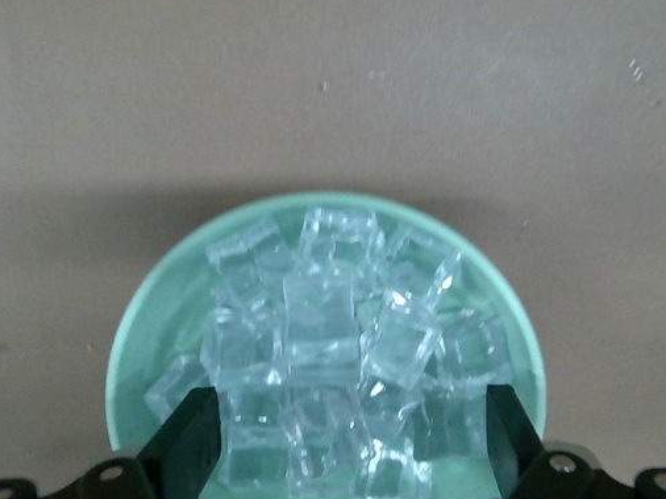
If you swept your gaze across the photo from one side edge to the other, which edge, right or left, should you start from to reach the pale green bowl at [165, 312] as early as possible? Left
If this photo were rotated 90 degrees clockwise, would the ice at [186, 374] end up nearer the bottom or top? Top
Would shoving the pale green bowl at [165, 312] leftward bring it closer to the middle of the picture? No
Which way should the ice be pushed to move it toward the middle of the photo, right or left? Right
